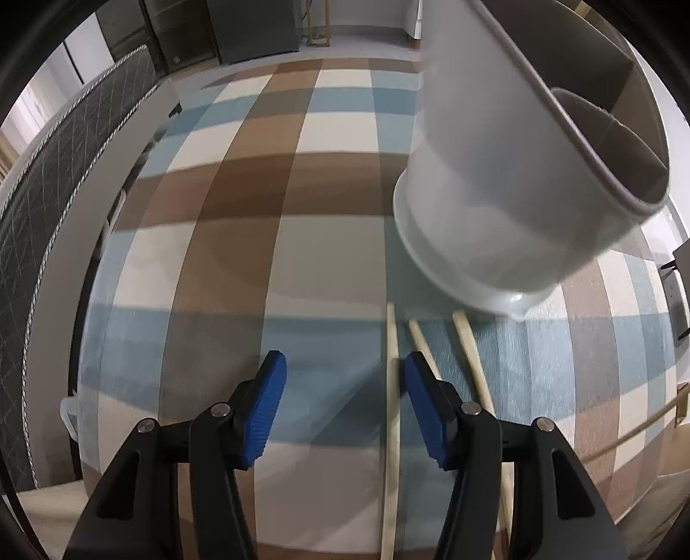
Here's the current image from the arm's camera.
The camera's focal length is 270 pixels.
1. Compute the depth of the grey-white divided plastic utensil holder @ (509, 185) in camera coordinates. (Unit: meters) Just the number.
0.059
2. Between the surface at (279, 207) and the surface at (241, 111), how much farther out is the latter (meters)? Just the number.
0.053
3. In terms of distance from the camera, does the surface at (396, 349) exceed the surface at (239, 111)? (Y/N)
N
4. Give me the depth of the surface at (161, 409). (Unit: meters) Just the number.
0.113
